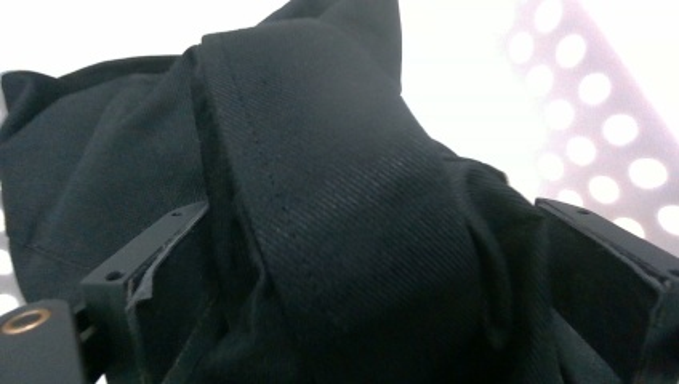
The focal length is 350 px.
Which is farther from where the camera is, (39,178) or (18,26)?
(18,26)

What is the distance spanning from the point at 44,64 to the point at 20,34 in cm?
1.4

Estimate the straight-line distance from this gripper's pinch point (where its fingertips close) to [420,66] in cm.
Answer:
10.5

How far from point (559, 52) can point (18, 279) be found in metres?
0.185

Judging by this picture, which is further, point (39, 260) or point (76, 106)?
point (76, 106)

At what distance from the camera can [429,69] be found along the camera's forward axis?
0.177m

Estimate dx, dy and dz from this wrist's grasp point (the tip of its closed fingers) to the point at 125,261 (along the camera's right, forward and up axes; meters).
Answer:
(-0.048, -0.051, -0.005)

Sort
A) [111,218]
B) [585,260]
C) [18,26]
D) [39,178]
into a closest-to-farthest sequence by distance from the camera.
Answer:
[585,260] → [111,218] → [39,178] → [18,26]

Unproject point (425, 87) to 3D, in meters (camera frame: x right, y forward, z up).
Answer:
(0.044, 0.181, 0.055)

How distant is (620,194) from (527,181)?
0.124 feet

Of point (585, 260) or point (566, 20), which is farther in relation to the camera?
point (566, 20)

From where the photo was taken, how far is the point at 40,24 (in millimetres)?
161

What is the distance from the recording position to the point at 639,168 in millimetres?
104

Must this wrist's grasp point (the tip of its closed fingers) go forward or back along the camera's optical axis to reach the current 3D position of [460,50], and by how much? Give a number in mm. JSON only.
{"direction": "forward", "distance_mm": 46}

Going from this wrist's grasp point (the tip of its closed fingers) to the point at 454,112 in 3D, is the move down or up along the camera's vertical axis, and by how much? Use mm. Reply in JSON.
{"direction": "up", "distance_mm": 47}

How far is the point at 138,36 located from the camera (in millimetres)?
177

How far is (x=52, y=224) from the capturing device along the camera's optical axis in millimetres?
109

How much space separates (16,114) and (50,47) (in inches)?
2.62

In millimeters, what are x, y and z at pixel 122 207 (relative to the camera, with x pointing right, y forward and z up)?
(-59, 94, -4)

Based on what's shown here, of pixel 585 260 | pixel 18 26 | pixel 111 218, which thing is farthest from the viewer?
pixel 18 26

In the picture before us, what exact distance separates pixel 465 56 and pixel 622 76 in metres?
0.067

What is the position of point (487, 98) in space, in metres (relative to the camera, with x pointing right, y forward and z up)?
(0.065, 0.153, 0.042)

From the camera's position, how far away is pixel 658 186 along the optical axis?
0.100 meters

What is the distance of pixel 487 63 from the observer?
14.8cm

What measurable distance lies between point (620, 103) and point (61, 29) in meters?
0.232

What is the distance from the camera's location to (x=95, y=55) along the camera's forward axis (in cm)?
17.2

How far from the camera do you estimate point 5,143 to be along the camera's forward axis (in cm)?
11.5
